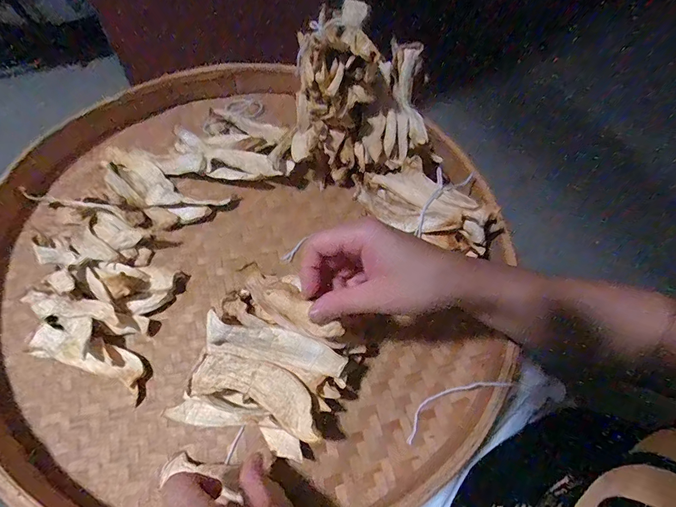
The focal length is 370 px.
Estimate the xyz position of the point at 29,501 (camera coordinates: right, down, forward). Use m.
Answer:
(-0.232, 0.187, 0.275)

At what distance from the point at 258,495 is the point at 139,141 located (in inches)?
18.33

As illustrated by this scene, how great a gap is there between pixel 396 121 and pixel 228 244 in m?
0.237

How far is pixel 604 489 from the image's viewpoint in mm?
206

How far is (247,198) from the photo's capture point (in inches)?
17.55

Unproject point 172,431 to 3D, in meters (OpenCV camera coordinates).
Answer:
(-0.150, 0.162, 0.333)

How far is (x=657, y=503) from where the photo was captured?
180mm

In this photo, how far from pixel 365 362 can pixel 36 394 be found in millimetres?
319

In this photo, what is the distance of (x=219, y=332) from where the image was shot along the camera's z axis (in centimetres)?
30.6

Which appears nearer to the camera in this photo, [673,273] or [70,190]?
[673,273]

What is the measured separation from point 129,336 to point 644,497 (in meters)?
0.409

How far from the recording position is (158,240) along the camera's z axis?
0.414 m

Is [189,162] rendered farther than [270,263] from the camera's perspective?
Yes

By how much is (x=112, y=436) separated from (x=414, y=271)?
31.3cm

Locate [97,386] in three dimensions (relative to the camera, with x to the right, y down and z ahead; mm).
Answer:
(-233, 129, 354)

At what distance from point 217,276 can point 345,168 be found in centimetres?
19.2

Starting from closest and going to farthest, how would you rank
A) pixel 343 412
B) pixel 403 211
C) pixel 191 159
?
pixel 343 412 → pixel 403 211 → pixel 191 159

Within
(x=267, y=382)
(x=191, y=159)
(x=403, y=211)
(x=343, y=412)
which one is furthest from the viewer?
(x=191, y=159)

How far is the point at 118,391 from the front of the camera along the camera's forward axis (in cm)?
35.2

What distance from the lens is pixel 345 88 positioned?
388 mm

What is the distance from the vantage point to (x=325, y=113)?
40.8 cm

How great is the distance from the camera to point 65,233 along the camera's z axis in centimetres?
40.3

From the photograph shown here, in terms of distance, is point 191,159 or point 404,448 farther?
point 191,159
